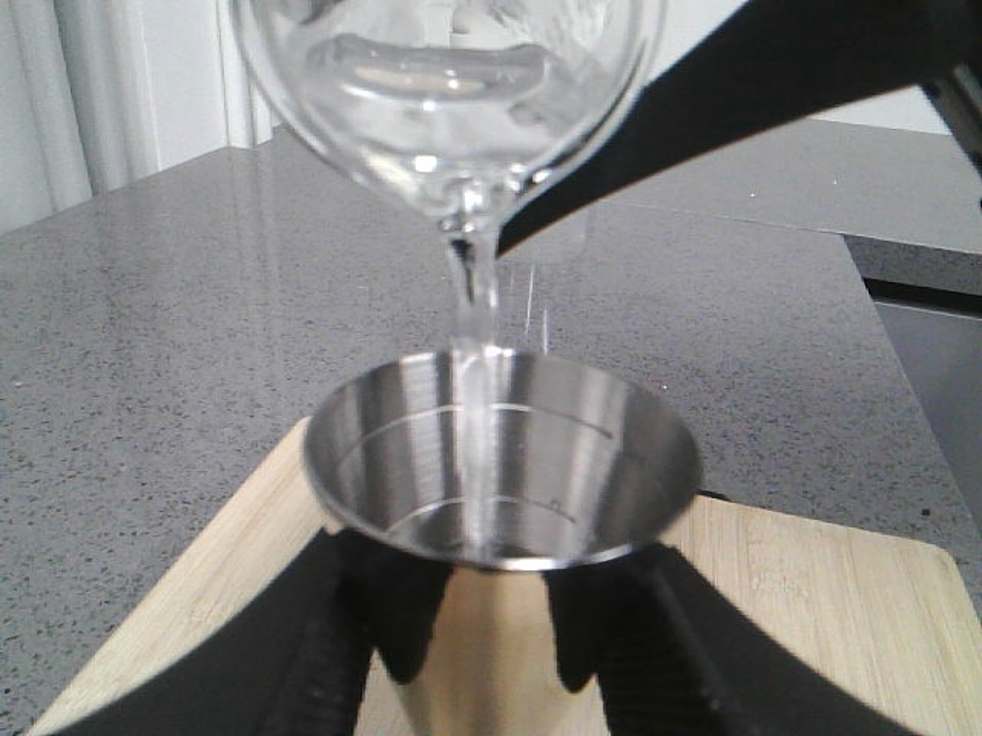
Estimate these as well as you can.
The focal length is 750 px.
Of the black handle located at [783, 62] and the jigger, the one closer to the gripper's fingertips is the jigger.
